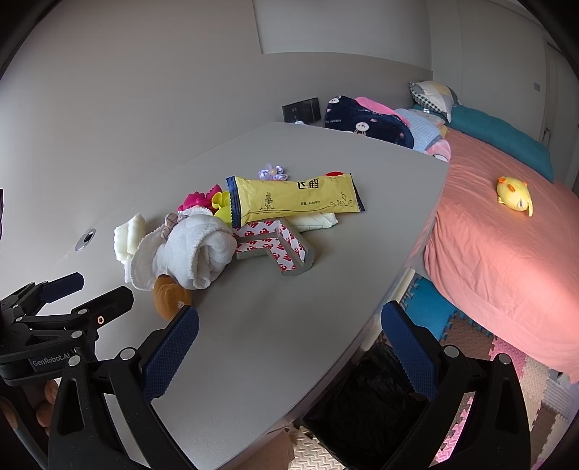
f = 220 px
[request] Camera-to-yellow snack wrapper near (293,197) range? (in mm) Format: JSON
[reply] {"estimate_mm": 201}
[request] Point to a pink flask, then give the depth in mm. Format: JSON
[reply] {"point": null, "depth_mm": null}
